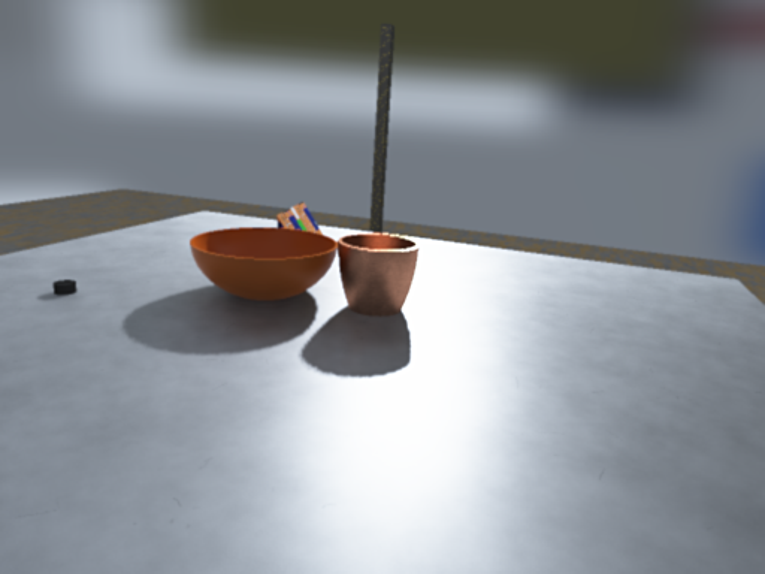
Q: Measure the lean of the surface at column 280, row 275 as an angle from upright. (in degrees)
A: 22
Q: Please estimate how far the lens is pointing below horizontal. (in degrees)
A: 17
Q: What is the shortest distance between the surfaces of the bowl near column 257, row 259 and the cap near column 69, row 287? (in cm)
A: 13
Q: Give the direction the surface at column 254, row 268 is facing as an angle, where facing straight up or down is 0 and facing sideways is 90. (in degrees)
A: 77
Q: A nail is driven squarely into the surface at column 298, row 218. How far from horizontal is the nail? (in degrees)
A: 35
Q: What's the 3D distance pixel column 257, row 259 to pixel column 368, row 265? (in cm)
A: 11
